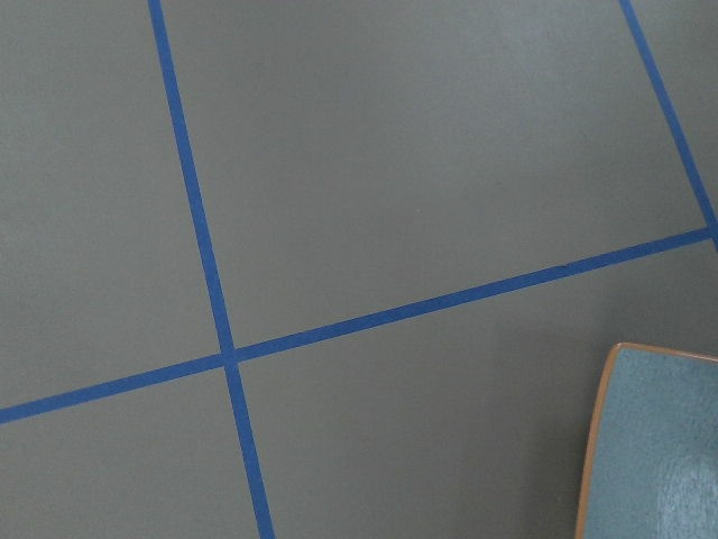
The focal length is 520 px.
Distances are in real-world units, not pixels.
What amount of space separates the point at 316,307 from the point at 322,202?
83mm

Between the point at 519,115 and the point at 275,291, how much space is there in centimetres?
25.0

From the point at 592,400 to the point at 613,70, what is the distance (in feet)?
0.920

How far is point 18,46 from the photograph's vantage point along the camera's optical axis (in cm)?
42.6

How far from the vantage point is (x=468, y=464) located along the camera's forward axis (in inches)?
15.07

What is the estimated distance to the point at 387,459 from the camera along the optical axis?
0.381 metres

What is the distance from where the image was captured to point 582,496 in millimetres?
324

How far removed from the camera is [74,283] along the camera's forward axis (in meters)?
0.393

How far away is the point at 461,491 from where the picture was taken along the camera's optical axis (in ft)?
1.244

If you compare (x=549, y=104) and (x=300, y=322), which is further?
(x=549, y=104)

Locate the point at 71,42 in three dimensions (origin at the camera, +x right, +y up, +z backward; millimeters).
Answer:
(-238, 190, -429)

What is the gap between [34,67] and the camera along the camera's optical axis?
42.3cm

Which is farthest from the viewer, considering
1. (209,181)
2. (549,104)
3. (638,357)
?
(549,104)

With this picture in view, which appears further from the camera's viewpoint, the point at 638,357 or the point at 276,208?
the point at 276,208

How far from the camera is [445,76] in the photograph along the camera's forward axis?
1.443ft

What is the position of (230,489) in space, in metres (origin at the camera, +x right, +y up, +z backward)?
(-0.092, -0.155, -0.371)

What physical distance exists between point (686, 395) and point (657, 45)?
0.305 metres

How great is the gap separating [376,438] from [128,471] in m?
0.178

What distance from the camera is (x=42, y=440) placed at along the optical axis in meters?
0.371

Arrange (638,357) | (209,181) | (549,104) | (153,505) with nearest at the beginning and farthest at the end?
(638,357), (153,505), (209,181), (549,104)

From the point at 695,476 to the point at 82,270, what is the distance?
0.457 metres

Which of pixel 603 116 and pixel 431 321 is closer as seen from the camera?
pixel 431 321

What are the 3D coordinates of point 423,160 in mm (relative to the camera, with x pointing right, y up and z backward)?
(53, 91, -425)
